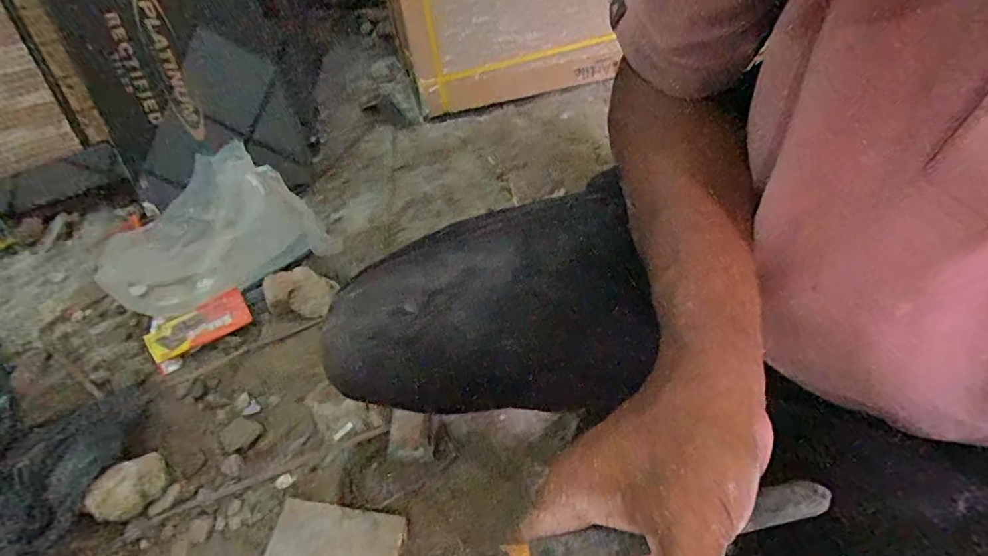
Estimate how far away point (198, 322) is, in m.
0.712
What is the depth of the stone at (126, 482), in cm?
57.7
